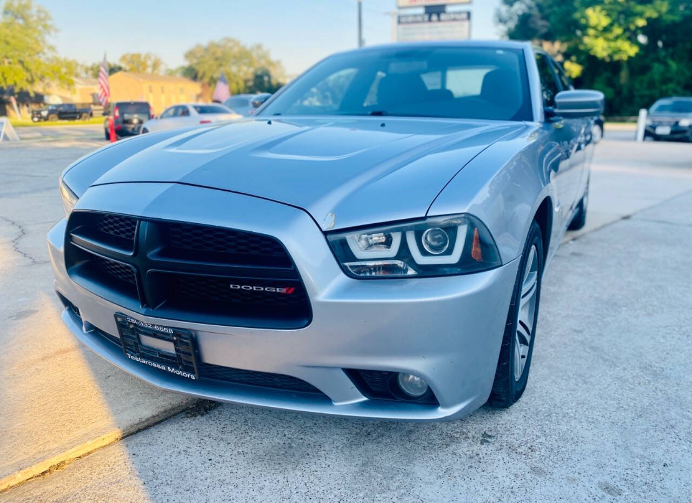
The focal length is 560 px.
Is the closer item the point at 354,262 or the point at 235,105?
the point at 354,262

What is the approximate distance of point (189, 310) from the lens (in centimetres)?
175

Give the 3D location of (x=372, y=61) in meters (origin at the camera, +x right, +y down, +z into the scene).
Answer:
(0.17, -1.17, 3.45)

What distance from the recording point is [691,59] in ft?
104

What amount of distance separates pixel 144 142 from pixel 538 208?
1745mm

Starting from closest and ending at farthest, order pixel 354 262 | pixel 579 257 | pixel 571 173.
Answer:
pixel 354 262, pixel 571 173, pixel 579 257

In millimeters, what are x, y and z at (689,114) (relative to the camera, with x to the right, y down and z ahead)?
(9674, -3851, 15719)

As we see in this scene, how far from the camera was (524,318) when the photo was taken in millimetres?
2227

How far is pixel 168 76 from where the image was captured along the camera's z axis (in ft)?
240

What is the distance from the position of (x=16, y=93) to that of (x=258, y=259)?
62.1 m

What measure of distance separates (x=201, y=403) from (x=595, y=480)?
146 cm

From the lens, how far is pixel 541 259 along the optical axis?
245 centimetres

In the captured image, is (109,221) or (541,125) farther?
(541,125)

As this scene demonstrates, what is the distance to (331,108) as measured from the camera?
324 centimetres

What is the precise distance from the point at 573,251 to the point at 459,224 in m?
3.42

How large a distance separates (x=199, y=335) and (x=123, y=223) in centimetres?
49

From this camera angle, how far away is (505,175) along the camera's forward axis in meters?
1.90

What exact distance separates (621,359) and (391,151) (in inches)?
61.8

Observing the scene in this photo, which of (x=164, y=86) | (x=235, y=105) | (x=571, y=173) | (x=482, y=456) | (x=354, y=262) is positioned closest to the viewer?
(x=354, y=262)

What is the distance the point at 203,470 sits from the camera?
1857 millimetres

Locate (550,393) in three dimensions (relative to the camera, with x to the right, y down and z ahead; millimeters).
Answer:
(858, 597, 2346)

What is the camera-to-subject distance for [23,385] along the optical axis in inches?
93.6

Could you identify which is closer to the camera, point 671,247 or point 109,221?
point 109,221
